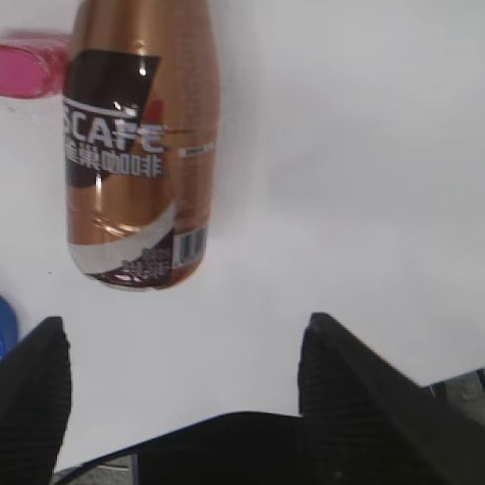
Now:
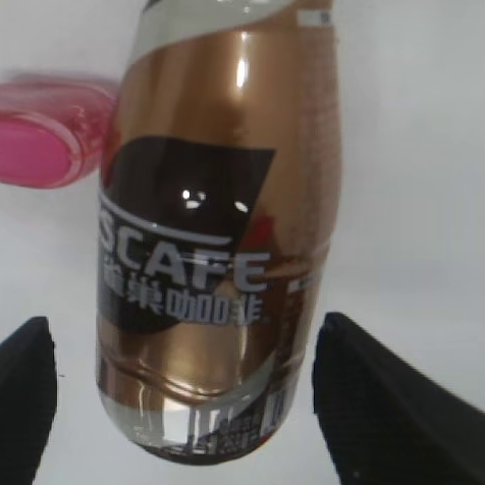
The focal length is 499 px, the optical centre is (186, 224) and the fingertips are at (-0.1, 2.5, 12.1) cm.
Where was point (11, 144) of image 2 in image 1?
[6, 65]
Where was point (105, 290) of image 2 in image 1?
[68, 164]
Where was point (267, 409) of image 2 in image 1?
[175, 247]
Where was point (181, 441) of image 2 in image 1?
[117, 266]
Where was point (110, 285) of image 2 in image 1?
[70, 158]
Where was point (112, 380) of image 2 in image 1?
[73, 230]
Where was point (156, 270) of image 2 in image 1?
[94, 139]
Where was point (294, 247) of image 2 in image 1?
[179, 124]
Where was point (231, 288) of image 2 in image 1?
[140, 149]
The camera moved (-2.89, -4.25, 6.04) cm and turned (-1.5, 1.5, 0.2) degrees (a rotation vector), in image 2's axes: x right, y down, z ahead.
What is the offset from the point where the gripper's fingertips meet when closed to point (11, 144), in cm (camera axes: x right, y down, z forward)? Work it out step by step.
Match in image 1: (6, 65)
Lens distortion: small
Without the rotation = (6, 65) rotated by (1.5, -1.5, -0.2) degrees = (-11, 49)
Shift in y = 49 - 144 = -95 px
Pixels from centre = 49 - 224 = -175 px
Depth = (focal length * move down - pixels from centre * move ahead) / shift = (499 * (-4.25) - (-175) * 6.04) / (-95) = (-2120.75 - (-1057)) / (-95) = -1063.75 / (-95) = 11.2 cm
Right of the camera = (x - centre x) * depth / focal length = (11 - 186) * 11.2 / 499 = -3.9 cm
Down from the camera = (y - centre y) * depth / focal length = (144 - 224) * 11.2 / 499 = -1.8 cm
From the fingertips = (right, down, depth) - fingertips = (-3.9, -1.8, 11.2) - (-0.1, 2.5, 12.1) = (-3.8, -4.3, -0.9) cm
Is that point where the fingertips would close? no
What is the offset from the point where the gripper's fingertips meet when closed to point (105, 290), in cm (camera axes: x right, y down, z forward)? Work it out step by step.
Match in image 1: (68, 164)
Lens distortion: small
Without the rotation = (68, 164) rotated by (1.5, -1.5, -0.2) degrees = (53, 151)
Shift in y = 151 - 290 = -139 px
Pixels from centre = 151 - 224 = -73 px
Depth = (focal length * move down - pixels from centre * move ahead) / shift = (499 * (-4.25) - (-73) * 6.04) / (-139) = (-2120.75 - (-440.92)) / (-139) = -1679.83 / (-139) = 12.1 cm
Right of the camera = (x - centre x) * depth / focal length = (105 - 186) * 12.1 / 499 = -2.0 cm
Down from the camera = (y - centre y) * depth / focal length = (290 - 224) * 12.1 / 499 = 1.6 cm
From the fingertips = (right, down, depth) - fingertips = (-2.0, 1.6, 12.1) - (-0.1, 2.5, 12.1) = (-1.9, -0.9, 0.0) cm
Is that point where the fingertips would close? yes
